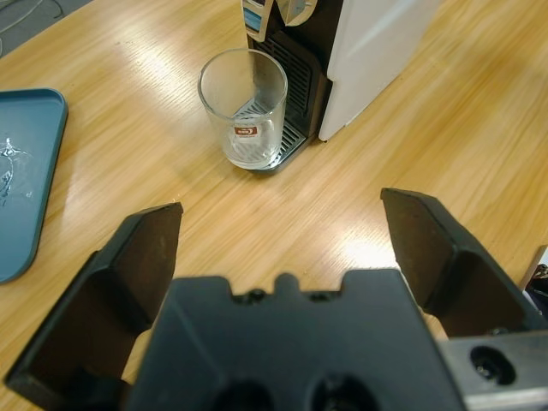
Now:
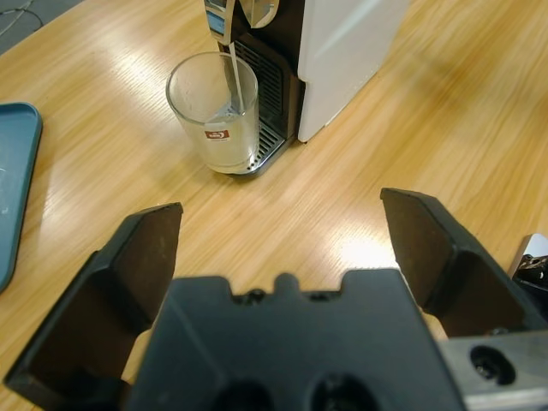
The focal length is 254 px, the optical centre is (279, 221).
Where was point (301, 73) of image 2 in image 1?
[331, 72]
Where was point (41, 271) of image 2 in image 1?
[63, 255]
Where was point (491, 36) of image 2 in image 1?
[516, 43]
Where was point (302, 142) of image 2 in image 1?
[322, 141]
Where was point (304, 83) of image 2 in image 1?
[331, 82]
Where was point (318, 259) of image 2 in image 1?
[333, 258]
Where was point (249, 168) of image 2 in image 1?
[270, 164]
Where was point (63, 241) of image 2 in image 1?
[86, 226]
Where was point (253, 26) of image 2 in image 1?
[287, 23]
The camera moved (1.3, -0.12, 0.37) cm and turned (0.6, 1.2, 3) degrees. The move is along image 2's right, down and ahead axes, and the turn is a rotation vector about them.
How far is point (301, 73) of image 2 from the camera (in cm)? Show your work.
Same point in image 1: (331, 72)
Lens distortion: small
Without the rotation = (331, 72) rotated by (-0.6, -1.2, -3) degrees = (317, 74)
Disparity in x = 317 - 301 = 16 px
Pixels from centre = 317 - 279 = 38 px
Depth = (focal length · move right - pixels from centre · move ahead) / disparity = (254 · 1.3 - 38 · 0.37) / 16 = (330.2 - 14.06) / 16 = 316.14 / 16 = 19.8 cm
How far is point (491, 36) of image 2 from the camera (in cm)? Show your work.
Same point in image 1: (516, 43)
Lens distortion: too large to triangulate
Depth by eye ≈ 39.2 cm
